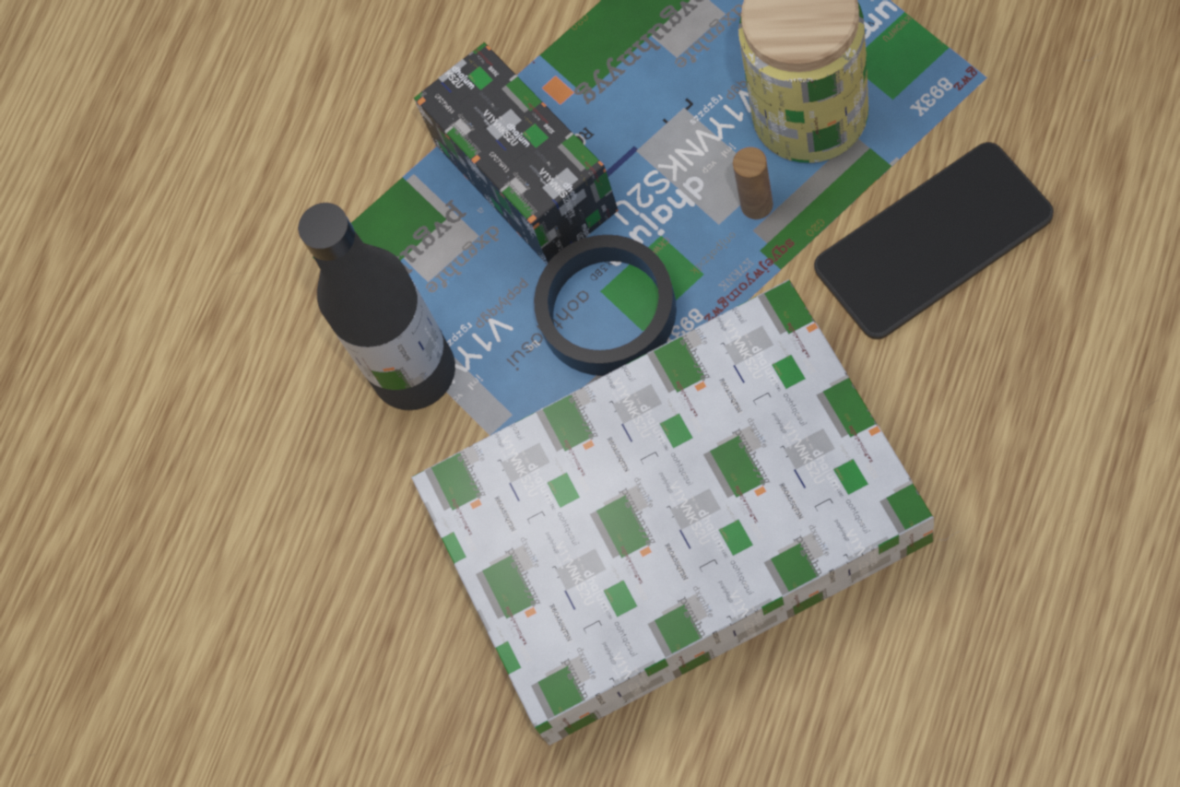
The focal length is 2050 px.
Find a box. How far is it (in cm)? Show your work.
Position in the image: (672, 510)
Edge pixels: (477, 612), (867, 408)
Span in the image = √((867 − 477)² + (612 − 408)²) = 440 px
Actual span ≈ 27.8 cm
Distance = focal length × actual span / span in the image = 2050 × 27.8 / 440 = 129.5 cm
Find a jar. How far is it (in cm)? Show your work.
Position in the image: (806, 75)
Edge pixels: (747, 83), (866, 77)
Span in the image = √((866 − 747)² + (83 − 77)²) = 119 px
Actual span ≈ 7.9 cm
Distance = focal length × actual span / span in the image = 2050 × 7.9 / 119 = 136.1 cm
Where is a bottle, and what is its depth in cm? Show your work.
Position in the image: (377, 312)
Edge pixels: (334, 330), (410, 279)
Span in the image = √((410 − 334)² + (330 − 279)²) = 92 px
Actual span ≈ 5.7 cm
Distance = focal length × actual span / span in the image = 2050 × 5.7 / 92 = 127.0 cm
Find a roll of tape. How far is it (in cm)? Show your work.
Position in the image: (587, 257)
Edge pixels: (542, 332), (666, 270)
Span in the image = √((666 − 542)² + (332 − 270)²) = 139 px
Actual span ≈ 9.4 cm
Distance = focal length × actual span / span in the image = 2050 × 9.4 / 139 = 138.6 cm
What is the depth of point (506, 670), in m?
1.272
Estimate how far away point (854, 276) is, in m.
1.381
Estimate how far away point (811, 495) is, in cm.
128.2
